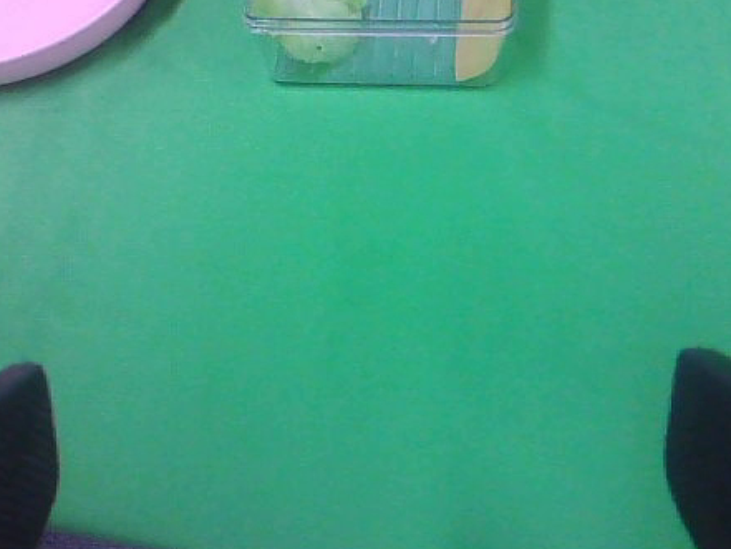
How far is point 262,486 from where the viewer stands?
0.328m

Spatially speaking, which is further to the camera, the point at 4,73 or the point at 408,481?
the point at 4,73

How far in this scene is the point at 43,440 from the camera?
0.117m

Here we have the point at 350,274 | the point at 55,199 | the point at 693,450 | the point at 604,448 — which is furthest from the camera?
the point at 55,199

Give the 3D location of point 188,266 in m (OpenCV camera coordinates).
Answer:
(-0.081, -0.004, 0.377)

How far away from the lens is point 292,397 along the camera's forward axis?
0.344 m

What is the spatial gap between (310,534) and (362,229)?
0.132 meters

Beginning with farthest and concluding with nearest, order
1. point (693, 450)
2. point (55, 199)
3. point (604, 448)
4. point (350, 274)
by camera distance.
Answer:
point (55, 199), point (350, 274), point (604, 448), point (693, 450)

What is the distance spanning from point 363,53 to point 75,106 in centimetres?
15.6

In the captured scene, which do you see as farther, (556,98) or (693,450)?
(556,98)

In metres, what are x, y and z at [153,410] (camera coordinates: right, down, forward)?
(-0.087, 0.055, 0.346)

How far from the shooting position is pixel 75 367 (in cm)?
35.8

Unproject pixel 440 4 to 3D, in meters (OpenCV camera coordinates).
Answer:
(0.041, -0.148, 0.444)

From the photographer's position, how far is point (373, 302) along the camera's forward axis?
0.361 m

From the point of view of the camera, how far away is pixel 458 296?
0.359 meters

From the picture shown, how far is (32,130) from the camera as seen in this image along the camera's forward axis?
1.387ft

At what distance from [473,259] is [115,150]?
18.8 cm

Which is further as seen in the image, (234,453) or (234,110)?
(234,110)

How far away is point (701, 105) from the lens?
397 millimetres

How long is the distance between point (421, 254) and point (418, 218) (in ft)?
0.064

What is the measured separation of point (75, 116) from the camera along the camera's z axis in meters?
0.425

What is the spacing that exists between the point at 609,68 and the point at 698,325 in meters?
0.142

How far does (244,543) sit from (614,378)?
156 millimetres
